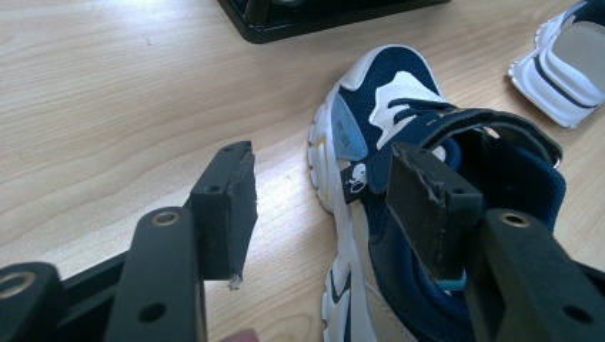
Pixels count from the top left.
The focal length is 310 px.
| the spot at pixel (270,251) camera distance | 17.3 centimetres |
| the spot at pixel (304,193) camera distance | 19.5 centimetres |
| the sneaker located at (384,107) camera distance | 17.1 centimetres |
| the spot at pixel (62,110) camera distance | 17.9 centimetres |
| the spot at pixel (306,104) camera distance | 22.9 centimetres |
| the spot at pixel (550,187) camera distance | 12.2 centimetres |
